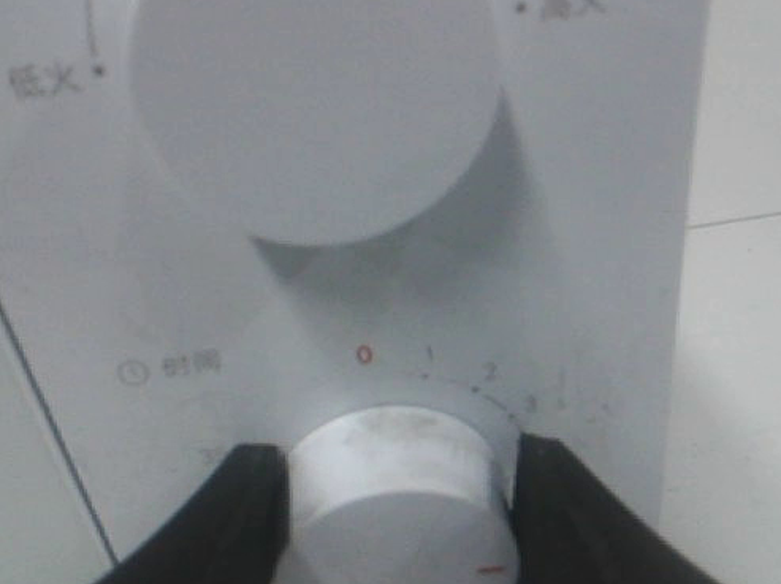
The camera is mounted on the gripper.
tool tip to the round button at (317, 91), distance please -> 2.6 inches
